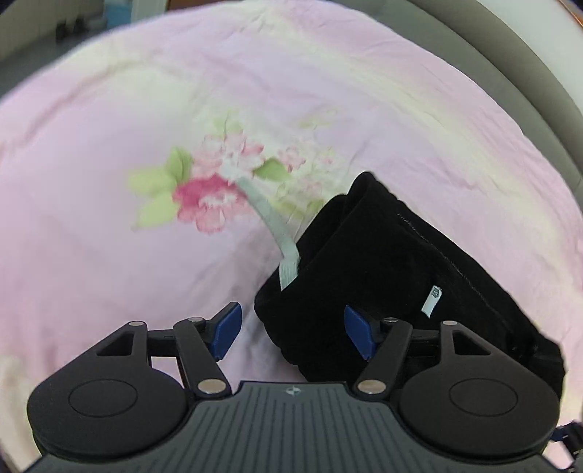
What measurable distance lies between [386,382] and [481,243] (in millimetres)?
471

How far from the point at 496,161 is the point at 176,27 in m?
0.857

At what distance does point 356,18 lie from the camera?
0.621 metres

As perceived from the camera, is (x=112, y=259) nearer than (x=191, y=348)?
No

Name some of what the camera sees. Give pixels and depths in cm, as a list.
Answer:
- printed flower spray [207, 192]: 25.4 cm

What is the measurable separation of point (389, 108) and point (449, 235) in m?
0.293

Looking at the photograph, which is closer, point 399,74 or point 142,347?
point 142,347

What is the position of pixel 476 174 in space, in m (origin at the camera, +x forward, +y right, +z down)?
(0.516, 0.433, -0.160)

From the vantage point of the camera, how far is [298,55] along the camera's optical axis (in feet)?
1.501

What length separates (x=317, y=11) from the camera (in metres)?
0.598

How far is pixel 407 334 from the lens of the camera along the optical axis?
0.086 m

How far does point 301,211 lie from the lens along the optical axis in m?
0.282

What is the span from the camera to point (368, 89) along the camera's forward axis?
489 mm

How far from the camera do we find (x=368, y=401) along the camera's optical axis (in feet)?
0.181

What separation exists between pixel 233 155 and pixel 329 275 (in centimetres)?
18.9

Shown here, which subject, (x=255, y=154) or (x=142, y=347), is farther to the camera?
(x=255, y=154)

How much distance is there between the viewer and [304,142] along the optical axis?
0.336 meters

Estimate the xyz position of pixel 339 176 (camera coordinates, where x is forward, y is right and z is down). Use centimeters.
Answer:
(32.9, 5.9, -8.3)
